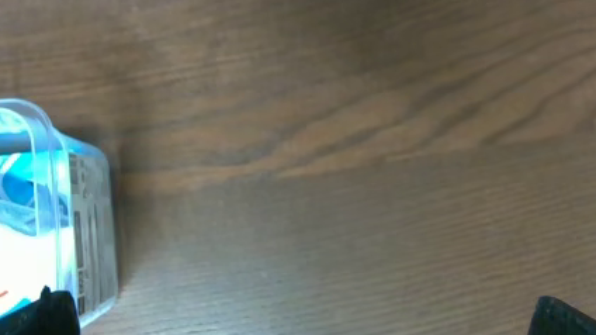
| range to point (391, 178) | 12.1 inches |
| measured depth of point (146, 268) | 12.1 inches |
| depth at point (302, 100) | 12.3 inches |
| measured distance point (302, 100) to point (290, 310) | 5.5 inches |
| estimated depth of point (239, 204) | 12.1 inches |
